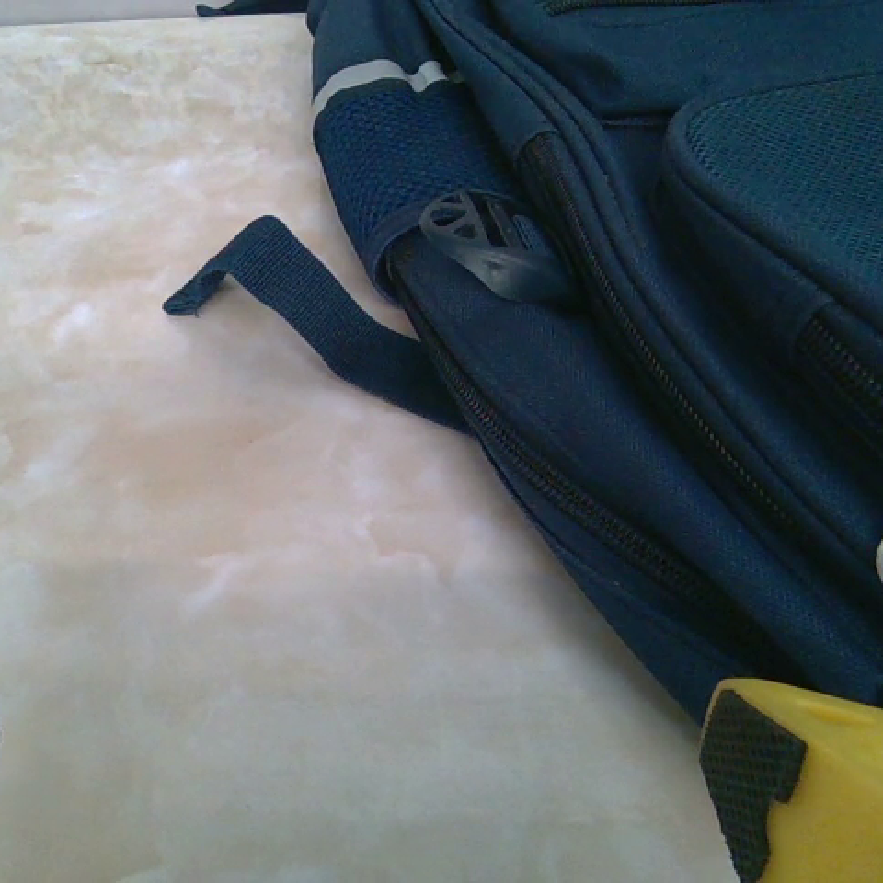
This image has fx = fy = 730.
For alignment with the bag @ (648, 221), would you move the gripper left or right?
It's right for the bag @ (648, 221).

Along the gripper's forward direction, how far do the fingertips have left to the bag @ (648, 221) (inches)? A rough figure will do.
Estimated 4 in.

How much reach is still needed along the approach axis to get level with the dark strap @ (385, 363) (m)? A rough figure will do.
0.12 m.

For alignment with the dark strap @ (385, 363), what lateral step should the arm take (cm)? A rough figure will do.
From here, 1 cm to the right.

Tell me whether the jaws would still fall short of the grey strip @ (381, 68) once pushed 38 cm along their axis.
no

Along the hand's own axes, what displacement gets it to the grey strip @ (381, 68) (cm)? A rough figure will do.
You'd move 1 cm to the right, 8 cm up and 20 cm forward.

